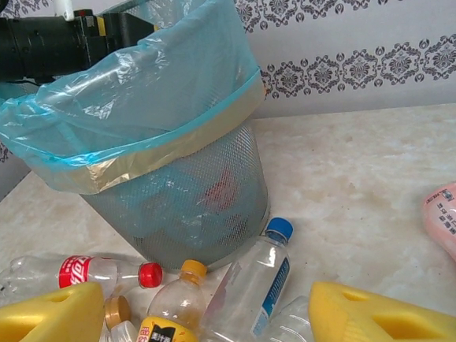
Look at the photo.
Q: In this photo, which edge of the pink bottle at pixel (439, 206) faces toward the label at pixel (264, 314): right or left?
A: Left.
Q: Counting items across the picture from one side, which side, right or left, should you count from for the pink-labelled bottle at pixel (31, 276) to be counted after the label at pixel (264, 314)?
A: Right.
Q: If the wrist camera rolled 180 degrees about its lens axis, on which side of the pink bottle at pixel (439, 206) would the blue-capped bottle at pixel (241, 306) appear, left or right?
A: Right.
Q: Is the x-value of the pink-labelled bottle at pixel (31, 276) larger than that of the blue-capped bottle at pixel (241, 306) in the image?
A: No.
